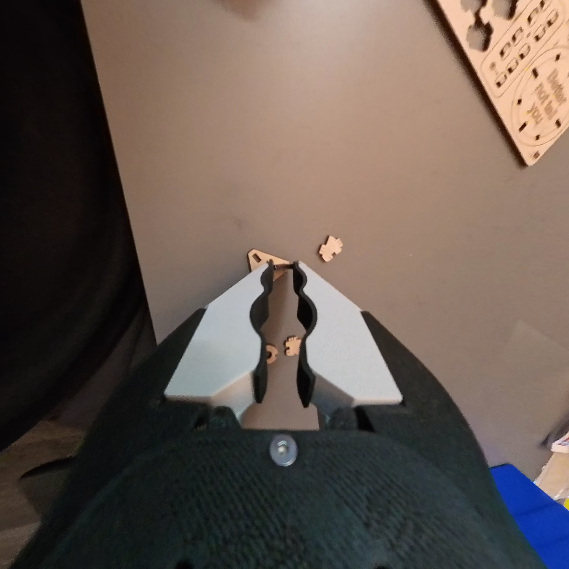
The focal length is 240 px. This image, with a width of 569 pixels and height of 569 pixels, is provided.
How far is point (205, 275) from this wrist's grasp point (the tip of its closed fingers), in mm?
53

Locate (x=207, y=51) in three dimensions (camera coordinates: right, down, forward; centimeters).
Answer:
(-3.8, -11.5, 11.8)

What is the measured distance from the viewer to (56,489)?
266 mm

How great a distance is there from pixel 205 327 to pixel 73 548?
2.16 inches

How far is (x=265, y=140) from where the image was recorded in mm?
137

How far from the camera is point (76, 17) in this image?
108mm

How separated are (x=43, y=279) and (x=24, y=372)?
6.3 cm

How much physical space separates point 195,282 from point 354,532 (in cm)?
14.4

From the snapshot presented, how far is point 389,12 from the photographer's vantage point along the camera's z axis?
126 millimetres

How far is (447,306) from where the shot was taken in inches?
8.22

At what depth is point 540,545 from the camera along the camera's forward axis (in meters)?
0.245

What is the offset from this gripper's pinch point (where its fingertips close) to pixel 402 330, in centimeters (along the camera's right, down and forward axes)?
(10.2, 5.4, 5.5)

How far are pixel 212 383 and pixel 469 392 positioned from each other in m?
0.304

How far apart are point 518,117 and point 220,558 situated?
0.836 ft

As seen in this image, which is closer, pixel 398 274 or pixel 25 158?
pixel 25 158

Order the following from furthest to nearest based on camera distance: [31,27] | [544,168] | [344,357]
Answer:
[544,168], [31,27], [344,357]

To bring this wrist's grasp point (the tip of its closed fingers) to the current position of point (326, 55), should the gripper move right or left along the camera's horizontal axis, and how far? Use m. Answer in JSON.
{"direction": "right", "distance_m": 0.022}

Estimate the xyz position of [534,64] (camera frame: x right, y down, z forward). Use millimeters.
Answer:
(155, -136, 148)

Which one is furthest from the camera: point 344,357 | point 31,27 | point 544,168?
point 544,168

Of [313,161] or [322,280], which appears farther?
[313,161]

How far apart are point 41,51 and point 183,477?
6.91 inches

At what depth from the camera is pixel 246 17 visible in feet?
0.381

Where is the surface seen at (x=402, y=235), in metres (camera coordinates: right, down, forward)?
(0.086, -0.036, 0.175)

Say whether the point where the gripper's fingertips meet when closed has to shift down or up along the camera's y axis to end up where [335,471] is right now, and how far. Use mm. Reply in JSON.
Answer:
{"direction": "down", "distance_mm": 51}

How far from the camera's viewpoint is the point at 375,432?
0.186ft

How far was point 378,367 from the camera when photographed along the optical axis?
0.072 m

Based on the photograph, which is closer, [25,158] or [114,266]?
[25,158]
